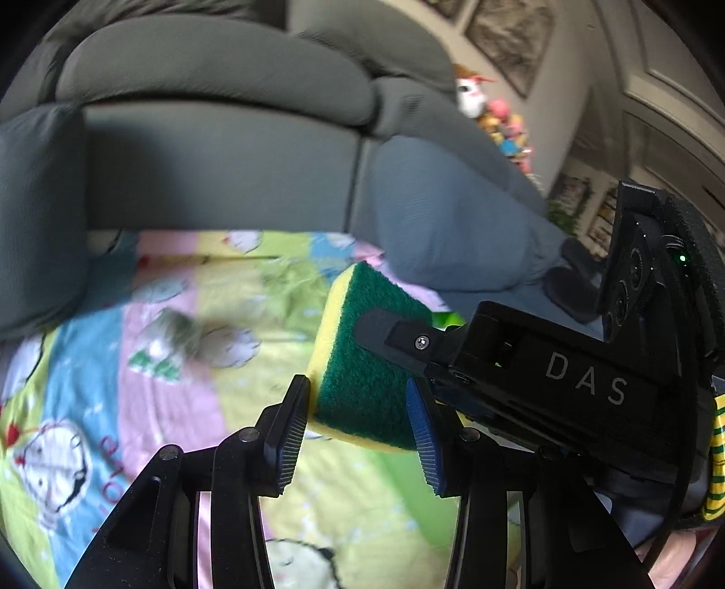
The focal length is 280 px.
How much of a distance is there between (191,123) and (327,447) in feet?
1.869

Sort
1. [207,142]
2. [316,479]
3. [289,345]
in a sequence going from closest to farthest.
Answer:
1. [316,479]
2. [289,345]
3. [207,142]

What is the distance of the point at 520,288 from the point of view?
105.7cm

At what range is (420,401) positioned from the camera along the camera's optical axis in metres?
0.089

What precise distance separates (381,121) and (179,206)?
19.23 inches

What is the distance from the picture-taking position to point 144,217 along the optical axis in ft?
1.260

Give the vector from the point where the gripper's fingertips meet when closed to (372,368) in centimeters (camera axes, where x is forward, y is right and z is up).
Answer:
(-1.1, 0.6, 0.9)

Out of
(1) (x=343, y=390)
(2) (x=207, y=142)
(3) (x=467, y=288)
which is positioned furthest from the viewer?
(3) (x=467, y=288)

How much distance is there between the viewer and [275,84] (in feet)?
1.253

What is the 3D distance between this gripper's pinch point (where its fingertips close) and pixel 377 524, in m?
0.174

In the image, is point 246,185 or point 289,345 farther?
point 246,185

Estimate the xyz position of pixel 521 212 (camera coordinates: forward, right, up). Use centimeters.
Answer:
(86.7, 60.1, 36.2)

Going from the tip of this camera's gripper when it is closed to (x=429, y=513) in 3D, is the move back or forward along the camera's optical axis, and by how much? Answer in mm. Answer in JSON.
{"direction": "forward", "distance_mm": 76}

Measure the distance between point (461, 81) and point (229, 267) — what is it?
3.167 ft

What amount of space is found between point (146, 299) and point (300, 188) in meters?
0.386

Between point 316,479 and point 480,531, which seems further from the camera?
point 316,479

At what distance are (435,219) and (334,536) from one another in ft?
1.859

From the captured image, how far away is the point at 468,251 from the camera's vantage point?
0.645 m

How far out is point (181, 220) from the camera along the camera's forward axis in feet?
1.425

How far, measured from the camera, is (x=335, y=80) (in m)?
0.433

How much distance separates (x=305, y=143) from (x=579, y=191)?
4540 mm

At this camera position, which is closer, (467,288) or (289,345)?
(289,345)

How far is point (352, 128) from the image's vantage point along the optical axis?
57.0 cm

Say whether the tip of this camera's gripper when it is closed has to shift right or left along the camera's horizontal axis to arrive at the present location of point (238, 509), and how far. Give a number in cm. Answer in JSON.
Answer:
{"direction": "left", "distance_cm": 2.6}

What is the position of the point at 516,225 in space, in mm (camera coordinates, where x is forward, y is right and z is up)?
(809, 531, 285)

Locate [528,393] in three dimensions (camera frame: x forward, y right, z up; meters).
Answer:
(0.048, 0.034, -0.017)

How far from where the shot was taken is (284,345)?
0.354 m
